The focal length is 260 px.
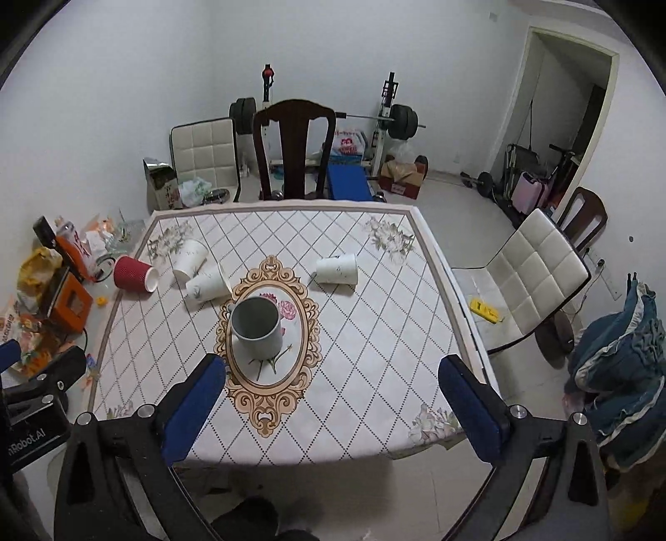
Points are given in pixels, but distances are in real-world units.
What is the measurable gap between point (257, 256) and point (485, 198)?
9.526 feet

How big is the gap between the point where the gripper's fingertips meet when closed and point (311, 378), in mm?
348

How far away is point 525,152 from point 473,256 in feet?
5.992

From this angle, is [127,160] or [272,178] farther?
[272,178]

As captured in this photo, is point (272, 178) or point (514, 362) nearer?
point (514, 362)

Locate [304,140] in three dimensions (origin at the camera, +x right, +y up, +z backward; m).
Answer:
(-0.134, 0.729, -1.161)

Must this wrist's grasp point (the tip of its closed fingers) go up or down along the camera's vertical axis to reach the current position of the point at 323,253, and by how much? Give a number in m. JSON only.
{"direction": "up", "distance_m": 0.113}

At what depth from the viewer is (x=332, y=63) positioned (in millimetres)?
1571

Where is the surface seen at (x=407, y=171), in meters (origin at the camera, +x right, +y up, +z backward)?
(0.659, 0.968, -2.007)

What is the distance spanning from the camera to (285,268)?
606mm

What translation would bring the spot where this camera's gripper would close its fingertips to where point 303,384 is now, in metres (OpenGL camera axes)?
(-0.051, -0.147, -0.309)

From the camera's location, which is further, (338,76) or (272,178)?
(272,178)

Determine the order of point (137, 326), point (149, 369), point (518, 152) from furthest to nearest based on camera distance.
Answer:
point (518, 152) > point (137, 326) > point (149, 369)

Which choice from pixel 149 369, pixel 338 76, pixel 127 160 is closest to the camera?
pixel 149 369

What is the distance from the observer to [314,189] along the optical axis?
2009mm

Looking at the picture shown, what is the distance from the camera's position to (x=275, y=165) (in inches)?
87.32

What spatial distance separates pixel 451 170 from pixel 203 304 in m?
2.978

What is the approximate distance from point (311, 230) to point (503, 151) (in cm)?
296.1

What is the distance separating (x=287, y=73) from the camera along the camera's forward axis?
5.244 feet

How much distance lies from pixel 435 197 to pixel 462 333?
2.155 metres

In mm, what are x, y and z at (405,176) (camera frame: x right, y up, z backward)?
(648, 934, -2045)

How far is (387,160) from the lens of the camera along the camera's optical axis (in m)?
2.133

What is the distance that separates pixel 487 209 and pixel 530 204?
0.523 m

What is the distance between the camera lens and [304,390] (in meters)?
0.431

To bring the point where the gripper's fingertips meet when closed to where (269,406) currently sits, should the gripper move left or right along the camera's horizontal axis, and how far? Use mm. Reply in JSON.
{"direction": "left", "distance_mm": 110}

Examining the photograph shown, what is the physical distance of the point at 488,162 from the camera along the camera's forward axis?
8.015 ft

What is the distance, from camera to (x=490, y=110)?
6.237ft
